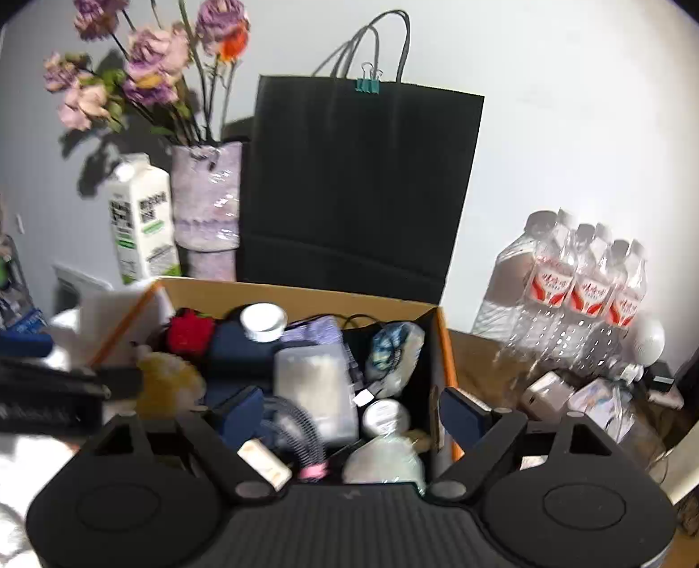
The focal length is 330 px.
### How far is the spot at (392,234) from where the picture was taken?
0.348 m

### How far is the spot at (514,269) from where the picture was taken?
0.425 m

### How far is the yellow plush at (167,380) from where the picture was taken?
0.201 m

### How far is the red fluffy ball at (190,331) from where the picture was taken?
0.313 m

